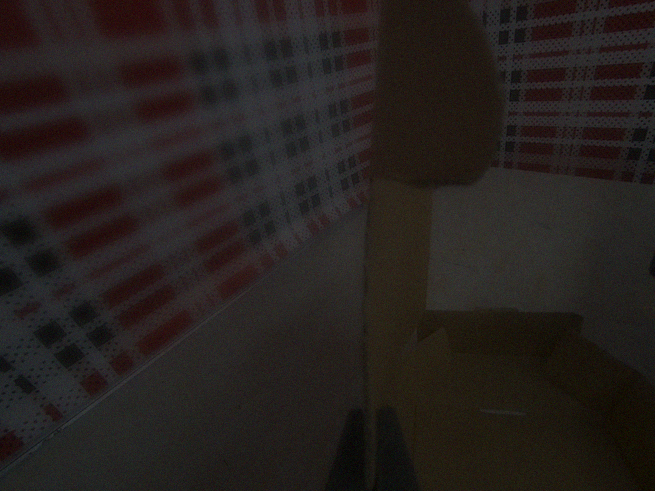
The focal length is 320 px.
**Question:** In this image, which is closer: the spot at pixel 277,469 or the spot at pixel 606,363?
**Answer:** the spot at pixel 606,363

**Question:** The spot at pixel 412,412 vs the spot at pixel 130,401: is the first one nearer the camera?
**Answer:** yes

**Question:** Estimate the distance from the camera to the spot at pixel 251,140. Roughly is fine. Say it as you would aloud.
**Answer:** forty-nine centimetres

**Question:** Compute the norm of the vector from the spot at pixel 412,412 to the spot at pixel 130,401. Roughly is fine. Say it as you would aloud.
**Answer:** twenty-nine centimetres

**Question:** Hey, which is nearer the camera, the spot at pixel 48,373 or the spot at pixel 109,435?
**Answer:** the spot at pixel 109,435

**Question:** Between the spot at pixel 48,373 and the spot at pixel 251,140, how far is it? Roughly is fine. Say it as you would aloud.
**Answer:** thirty-five centimetres

